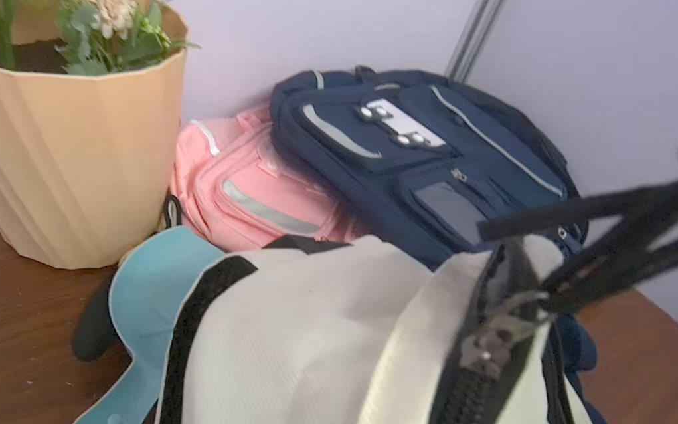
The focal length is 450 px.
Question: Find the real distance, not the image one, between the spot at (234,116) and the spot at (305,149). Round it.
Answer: 7 inches

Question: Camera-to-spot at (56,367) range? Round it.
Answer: 12 inches

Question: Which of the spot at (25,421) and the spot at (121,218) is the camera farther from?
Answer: the spot at (121,218)

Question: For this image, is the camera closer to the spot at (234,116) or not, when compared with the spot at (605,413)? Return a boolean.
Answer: false

